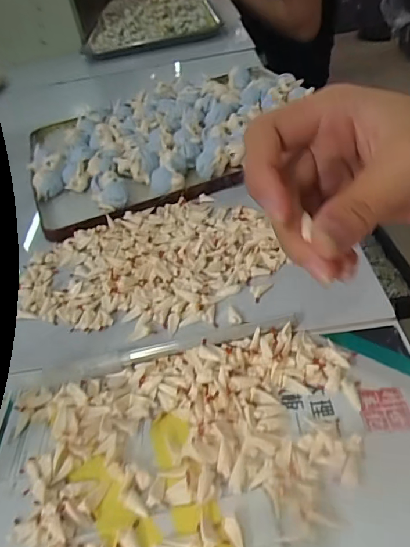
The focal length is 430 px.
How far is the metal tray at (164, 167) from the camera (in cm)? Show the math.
Opposite edges: (30, 180), (311, 92)
True span ≈ 29.7 cm
Apparent span = √((311 − 30)² + (180 − 92)²) = 294 px
Distance = focal length × true span / apparent span = 430 × 29.7 / 294 = 43.4 cm
